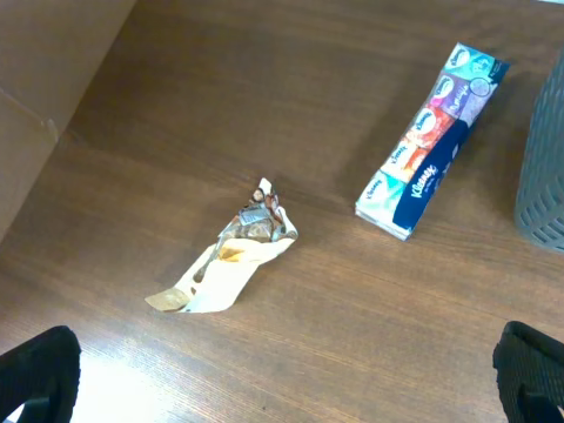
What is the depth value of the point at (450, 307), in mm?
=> about 449 millimetres
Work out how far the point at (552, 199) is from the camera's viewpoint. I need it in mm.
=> about 329 millimetres
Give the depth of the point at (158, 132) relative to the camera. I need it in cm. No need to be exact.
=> about 61 centimetres
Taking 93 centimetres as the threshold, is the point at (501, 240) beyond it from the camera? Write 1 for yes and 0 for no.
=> 0
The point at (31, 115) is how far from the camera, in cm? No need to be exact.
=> about 59 centimetres
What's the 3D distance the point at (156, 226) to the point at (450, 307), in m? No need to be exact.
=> about 0.41 metres
